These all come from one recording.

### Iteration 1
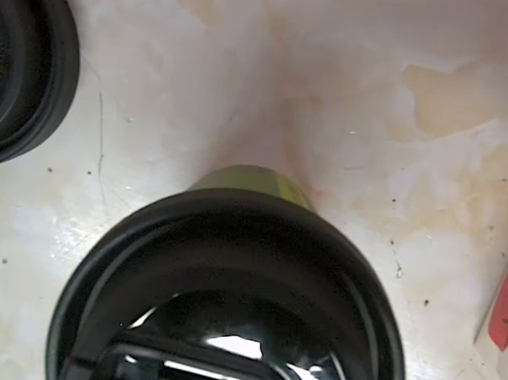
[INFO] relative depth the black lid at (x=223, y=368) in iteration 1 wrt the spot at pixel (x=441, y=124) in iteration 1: -0.107 m

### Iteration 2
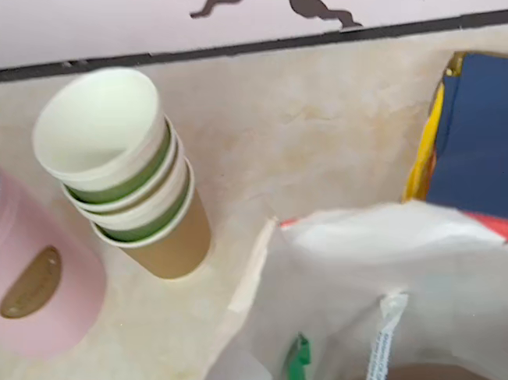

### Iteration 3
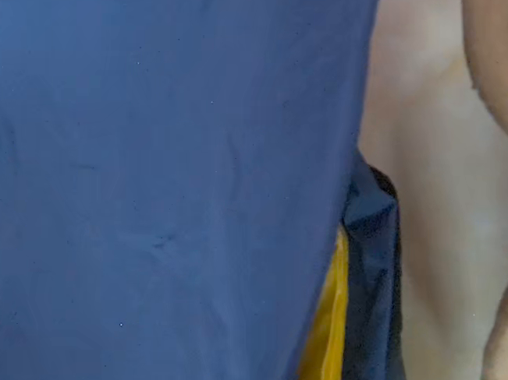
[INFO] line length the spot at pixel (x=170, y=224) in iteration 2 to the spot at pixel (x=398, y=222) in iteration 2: 0.252 m
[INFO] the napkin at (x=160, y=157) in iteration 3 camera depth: 0.164 m
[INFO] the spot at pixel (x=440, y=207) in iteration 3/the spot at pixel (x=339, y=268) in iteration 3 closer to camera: The spot at pixel (x=339, y=268) in iteration 3
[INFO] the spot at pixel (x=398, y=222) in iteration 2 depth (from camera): 0.158 m
